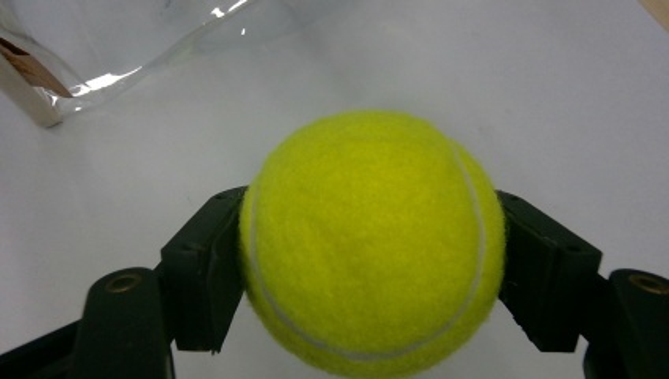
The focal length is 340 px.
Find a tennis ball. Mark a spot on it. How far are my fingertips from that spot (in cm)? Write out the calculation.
Where the fingertips would meet: at (360, 215), depth ≈ 11.2 cm
Tennis ball: at (373, 223), depth ≈ 6.8 cm
Ahead = object depth - fingertip depth = 6.8 - 11.2 = -4.4 cm
Right of the fingertips ≈ -0.1 cm
Down from the fingertips ≈ -0.2 cm
Distance = √(ahead² + right² + down²) = √((-4.4)² + (-0.1)² + (-0.2)²) = 4.4 cm
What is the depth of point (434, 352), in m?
0.070
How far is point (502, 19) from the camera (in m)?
0.210
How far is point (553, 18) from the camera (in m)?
0.212
